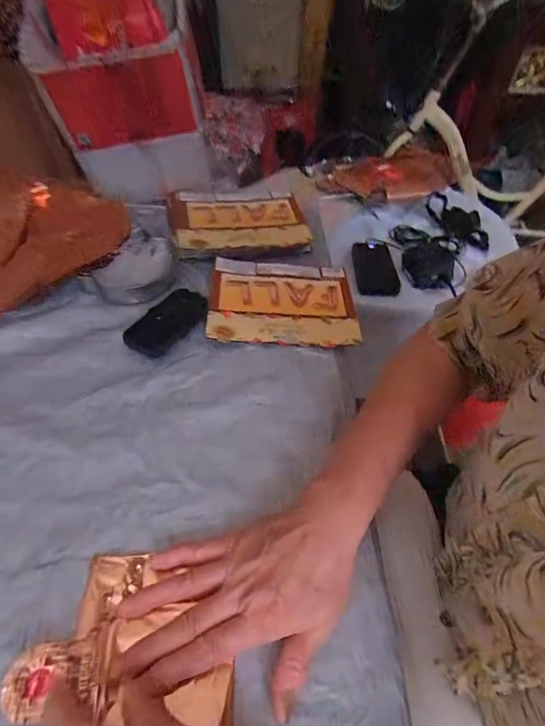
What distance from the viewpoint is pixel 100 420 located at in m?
0.39

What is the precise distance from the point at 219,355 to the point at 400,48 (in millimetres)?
1123

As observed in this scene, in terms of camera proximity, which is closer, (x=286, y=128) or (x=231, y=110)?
(x=231, y=110)

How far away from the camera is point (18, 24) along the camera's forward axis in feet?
2.36

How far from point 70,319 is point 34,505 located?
9.00 inches

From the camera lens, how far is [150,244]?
0.54 m

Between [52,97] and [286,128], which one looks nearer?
[52,97]

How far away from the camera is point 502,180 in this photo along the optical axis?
6.214 feet

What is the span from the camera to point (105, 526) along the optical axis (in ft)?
1.05

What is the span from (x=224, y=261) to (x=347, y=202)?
0.49 m

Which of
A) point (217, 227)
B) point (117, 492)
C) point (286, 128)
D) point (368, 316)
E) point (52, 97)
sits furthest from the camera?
point (286, 128)

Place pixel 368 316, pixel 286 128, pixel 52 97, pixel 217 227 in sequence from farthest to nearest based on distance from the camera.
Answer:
pixel 286 128 → pixel 52 97 → pixel 368 316 → pixel 217 227

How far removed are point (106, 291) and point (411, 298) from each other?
1.685 feet

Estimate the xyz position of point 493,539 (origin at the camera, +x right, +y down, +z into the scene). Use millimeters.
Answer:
(141, 112, 243)

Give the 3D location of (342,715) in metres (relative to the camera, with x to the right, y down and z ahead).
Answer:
(0.047, 0.236, 0.255)

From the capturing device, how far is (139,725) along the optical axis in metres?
0.21

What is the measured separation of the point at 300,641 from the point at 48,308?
0.45 meters

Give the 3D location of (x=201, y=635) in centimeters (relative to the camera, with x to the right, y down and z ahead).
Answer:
(-4.9, 18.8, 26.3)

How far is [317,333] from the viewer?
48.2 centimetres

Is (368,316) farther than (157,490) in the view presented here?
Yes

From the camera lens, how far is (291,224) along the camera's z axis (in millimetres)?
607

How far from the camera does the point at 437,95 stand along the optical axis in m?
1.28

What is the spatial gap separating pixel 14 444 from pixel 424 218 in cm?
91.6
